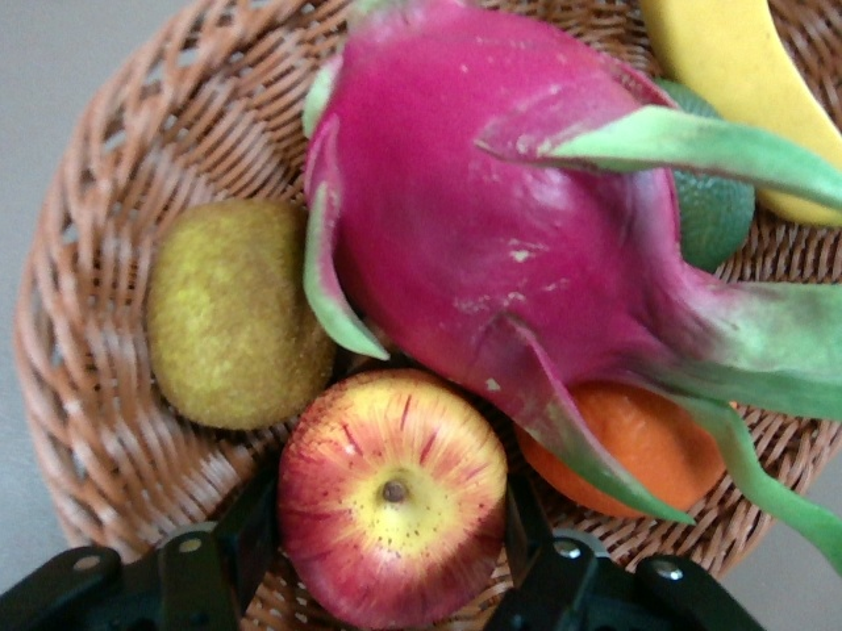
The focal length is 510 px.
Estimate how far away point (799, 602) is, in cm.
26.5
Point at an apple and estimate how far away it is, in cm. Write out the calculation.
Position in the image: (392, 479)
Edge pixels: (278, 498), (504, 498)
Size in pixels = 504 − 278 = 226 px
True size ≈ 6.2 cm
Depth = focal length × true size / size in pixels = 510 × 6.2 / 226 = 14.0 cm
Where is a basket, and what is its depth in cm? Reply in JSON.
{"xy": [194, 124], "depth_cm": 14.8}
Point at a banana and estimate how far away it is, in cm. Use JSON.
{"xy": [717, 46], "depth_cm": 18.1}
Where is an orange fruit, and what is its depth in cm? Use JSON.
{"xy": [645, 430], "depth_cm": 15.1}
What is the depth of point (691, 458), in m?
0.16
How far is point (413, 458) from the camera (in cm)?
13.5
